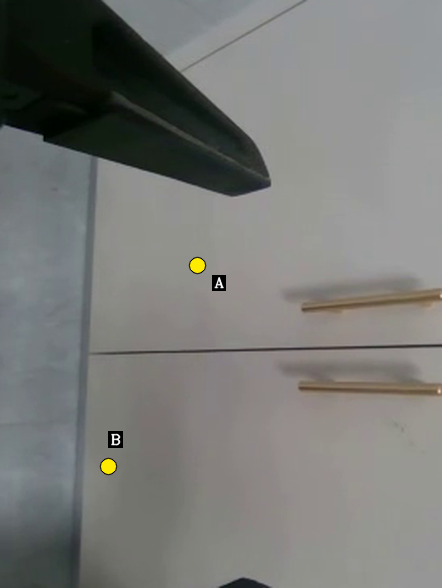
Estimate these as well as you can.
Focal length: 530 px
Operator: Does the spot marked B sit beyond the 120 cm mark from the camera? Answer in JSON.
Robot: {"estimate": false}
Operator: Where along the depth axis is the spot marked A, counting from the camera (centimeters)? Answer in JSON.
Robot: {"estimate_cm": 67.9}
